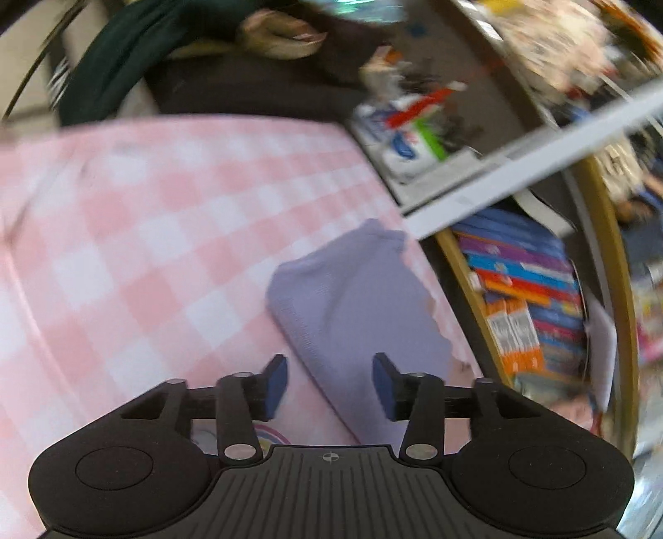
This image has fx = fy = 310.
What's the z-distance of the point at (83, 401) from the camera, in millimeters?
The camera is separated from the point at (83, 401) by 82 mm.
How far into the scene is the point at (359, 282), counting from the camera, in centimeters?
The z-distance from the camera to the point at (359, 282) is 24.6 cm.
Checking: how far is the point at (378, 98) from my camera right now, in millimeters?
From where the picture was taken, the point at (378, 98) is about 523 mm away.
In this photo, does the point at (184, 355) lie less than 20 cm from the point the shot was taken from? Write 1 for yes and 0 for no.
1
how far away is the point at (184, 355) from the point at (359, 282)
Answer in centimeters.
The distance of the point at (359, 282) from the point at (184, 355) is about 15.3 cm.
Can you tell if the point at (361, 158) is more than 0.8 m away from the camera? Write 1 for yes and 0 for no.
0
